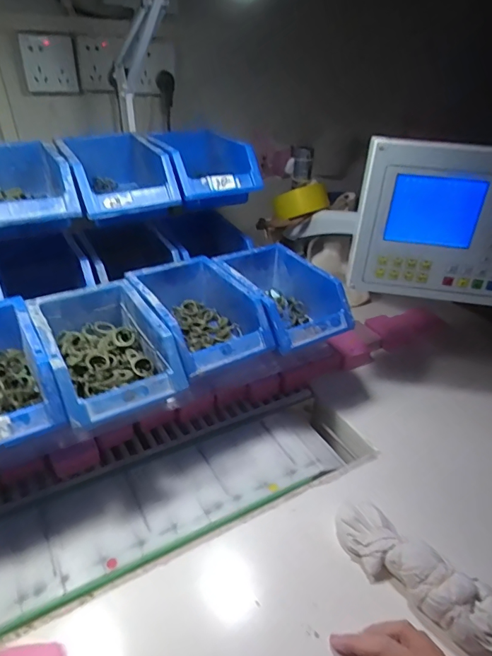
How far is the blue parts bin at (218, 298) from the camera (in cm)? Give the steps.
Opposite edges: (126, 275), (275, 347)
Actual span ≈ 21.2 cm
Span in pixels = √((275 − 126)² + (347 − 275)²) = 165 px
Focal length ≈ 450 px
Depth = focal length × actual span ÷ span in pixels = 450 × 21.2 ÷ 165 = 57.8 cm
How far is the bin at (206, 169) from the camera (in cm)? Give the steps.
Opposite edges: (147, 137), (262, 186)
Actual span ≈ 19.0 cm
Span in pixels = √((262 − 147)² + (186 − 137)²) = 125 px
Depth = focal length × actual span ÷ span in pixels = 450 × 19.0 ÷ 125 = 68.4 cm
